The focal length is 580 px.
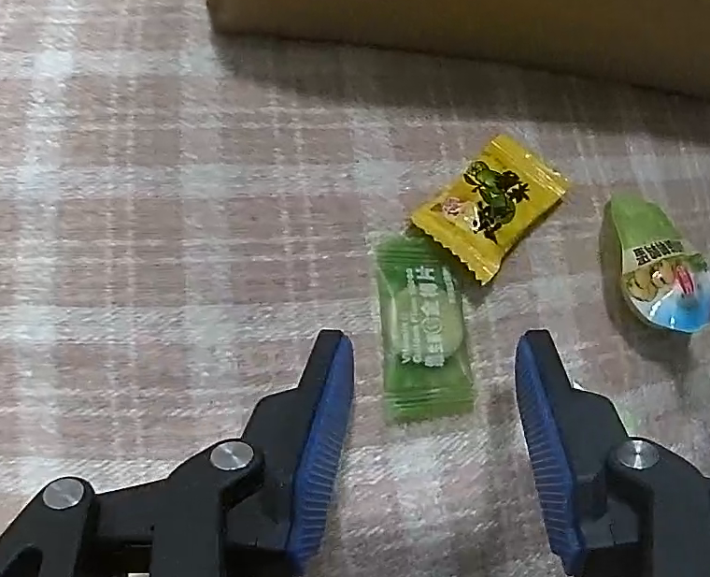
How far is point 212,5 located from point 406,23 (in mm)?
57

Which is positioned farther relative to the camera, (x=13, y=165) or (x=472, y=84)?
(x=472, y=84)

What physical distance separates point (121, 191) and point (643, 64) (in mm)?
170

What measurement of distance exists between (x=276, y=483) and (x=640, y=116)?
17.8 cm

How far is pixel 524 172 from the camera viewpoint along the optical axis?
6.37 inches

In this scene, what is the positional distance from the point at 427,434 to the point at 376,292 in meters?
0.040

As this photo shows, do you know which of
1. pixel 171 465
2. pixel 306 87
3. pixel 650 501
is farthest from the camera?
pixel 306 87

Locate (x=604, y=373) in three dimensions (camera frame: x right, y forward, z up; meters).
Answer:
(0.073, 0.159, -0.027)

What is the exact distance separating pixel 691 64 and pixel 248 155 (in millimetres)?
151

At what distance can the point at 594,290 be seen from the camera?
0.164 meters

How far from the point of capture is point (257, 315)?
146mm

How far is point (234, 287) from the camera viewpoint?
0.147 metres

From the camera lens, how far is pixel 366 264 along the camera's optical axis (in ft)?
0.505

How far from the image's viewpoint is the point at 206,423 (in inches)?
5.44

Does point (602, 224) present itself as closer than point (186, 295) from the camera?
No

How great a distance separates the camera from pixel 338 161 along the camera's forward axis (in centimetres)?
15.9

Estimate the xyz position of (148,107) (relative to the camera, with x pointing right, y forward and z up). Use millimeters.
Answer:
(-61, 152, 49)

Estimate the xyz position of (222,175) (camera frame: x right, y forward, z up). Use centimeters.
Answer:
(-3.6, 15.2, 3.0)

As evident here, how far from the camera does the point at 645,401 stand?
6.25 inches

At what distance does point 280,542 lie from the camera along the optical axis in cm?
7.3

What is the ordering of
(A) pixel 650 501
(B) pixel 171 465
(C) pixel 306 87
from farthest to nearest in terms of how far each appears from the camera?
1. (C) pixel 306 87
2. (B) pixel 171 465
3. (A) pixel 650 501
